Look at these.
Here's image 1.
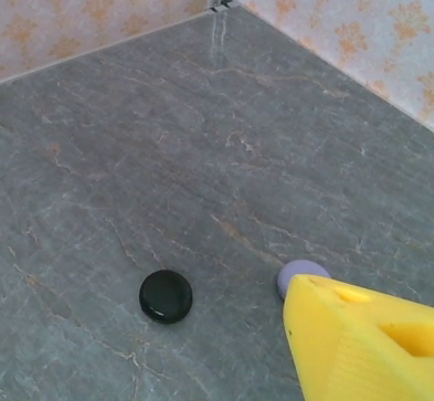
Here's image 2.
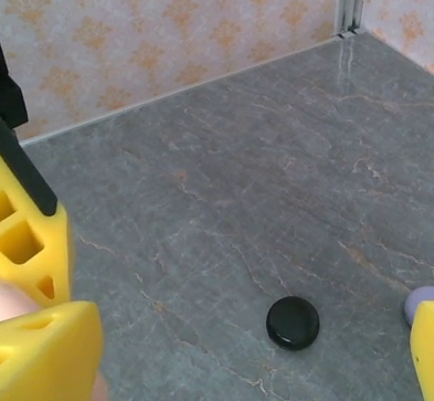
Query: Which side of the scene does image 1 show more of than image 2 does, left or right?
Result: right
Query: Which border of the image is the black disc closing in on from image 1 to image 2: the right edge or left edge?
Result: right edge
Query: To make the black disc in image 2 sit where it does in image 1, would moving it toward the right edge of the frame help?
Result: no
